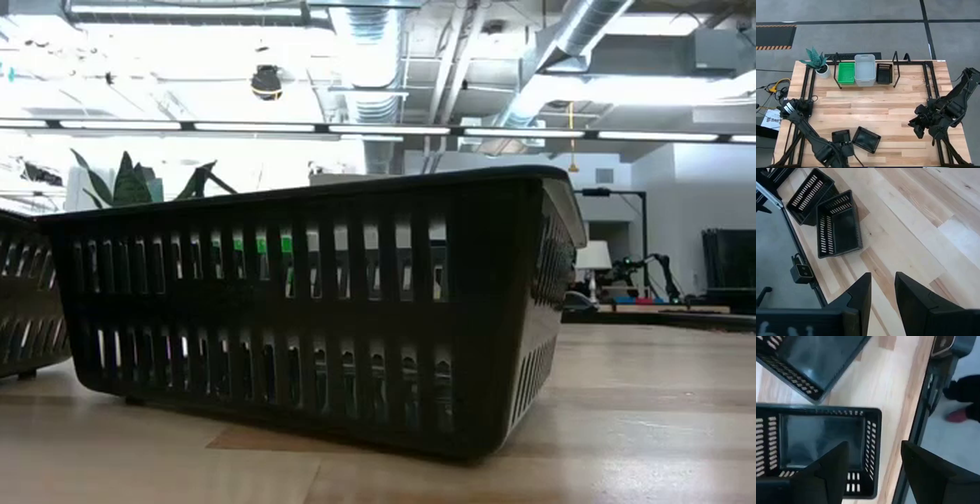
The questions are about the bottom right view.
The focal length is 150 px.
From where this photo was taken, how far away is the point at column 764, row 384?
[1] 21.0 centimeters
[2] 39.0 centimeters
1
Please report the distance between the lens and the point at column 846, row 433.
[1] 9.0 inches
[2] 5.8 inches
1
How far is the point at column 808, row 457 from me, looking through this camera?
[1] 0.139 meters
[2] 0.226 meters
2
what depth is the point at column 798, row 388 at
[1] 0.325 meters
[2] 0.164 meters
2
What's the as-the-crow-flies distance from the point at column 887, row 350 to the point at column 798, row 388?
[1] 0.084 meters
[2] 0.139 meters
2
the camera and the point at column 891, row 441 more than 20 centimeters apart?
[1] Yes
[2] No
1
